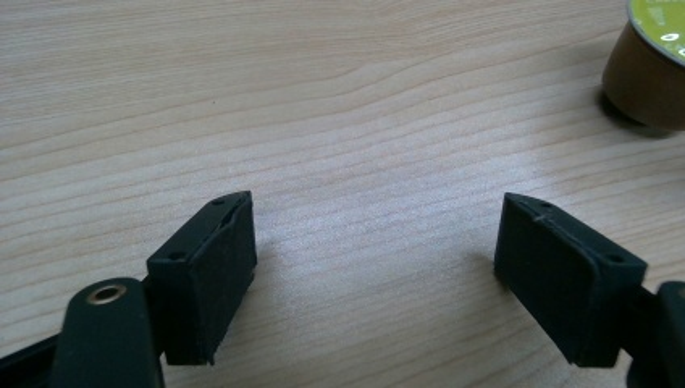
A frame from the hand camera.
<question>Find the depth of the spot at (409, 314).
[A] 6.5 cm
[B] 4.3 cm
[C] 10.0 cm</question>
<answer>[C] 10.0 cm</answer>
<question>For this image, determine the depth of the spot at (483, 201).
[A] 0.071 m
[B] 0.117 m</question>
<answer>[B] 0.117 m</answer>
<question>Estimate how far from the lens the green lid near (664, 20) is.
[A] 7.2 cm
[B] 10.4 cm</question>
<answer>[B] 10.4 cm</answer>
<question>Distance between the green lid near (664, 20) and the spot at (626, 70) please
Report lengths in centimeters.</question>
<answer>1.8 cm</answer>
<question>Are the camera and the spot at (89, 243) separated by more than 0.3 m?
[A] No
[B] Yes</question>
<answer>[A] No</answer>
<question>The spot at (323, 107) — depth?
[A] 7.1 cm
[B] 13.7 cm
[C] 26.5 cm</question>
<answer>[B] 13.7 cm</answer>
